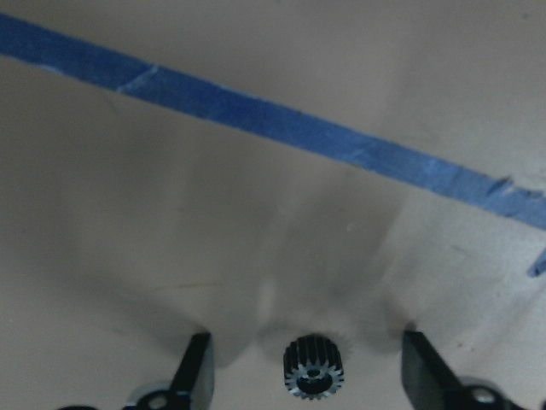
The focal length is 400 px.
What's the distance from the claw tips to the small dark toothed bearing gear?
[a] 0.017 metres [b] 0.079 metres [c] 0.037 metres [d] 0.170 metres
[a]
